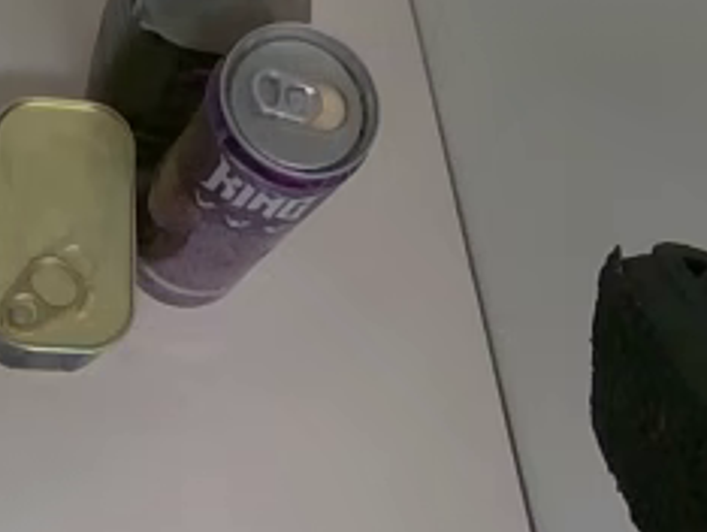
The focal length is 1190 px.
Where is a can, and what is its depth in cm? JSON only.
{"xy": [279, 134], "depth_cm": 37.5}
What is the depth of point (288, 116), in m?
0.378
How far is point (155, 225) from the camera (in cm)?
46.1
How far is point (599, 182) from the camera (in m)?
0.475
